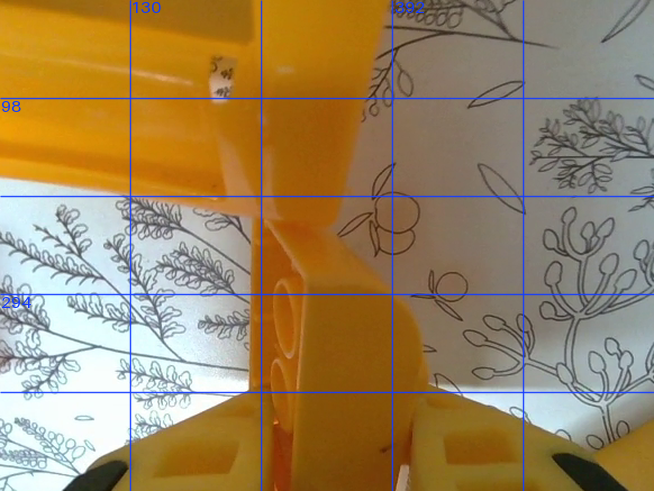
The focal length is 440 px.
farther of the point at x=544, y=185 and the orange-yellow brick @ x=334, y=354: The point at x=544, y=185
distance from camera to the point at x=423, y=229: 0.092 metres
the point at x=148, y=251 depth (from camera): 0.098 metres
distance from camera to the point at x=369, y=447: 0.067 metres
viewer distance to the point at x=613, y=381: 0.098 metres
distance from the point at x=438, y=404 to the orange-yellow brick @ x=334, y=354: 0.030 metres
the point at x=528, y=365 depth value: 0.098 metres
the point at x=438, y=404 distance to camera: 0.079 metres
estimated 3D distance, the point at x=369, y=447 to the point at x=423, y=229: 0.044 metres
